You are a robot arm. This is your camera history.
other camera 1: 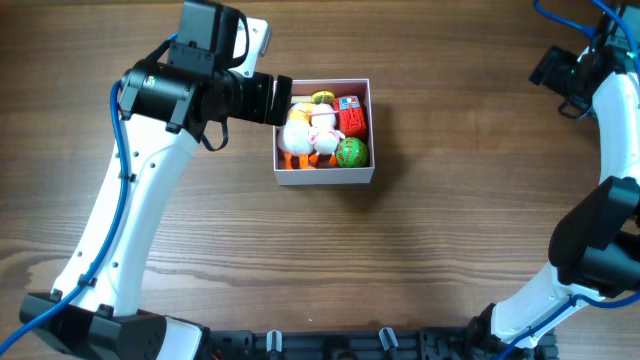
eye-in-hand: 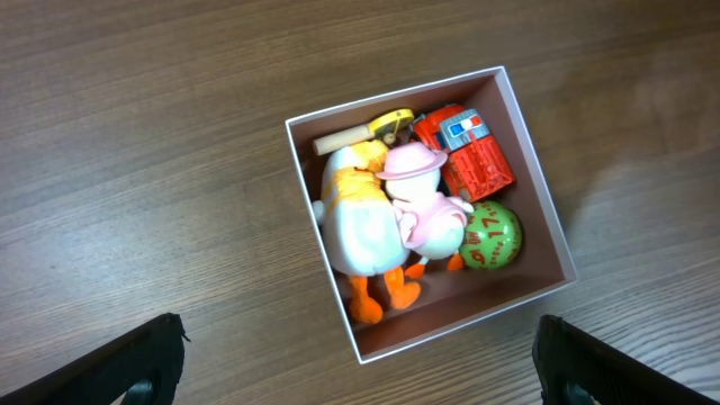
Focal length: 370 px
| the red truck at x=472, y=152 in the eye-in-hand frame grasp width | 4.6 cm. |
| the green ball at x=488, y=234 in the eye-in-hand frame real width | 5.0 cm. |
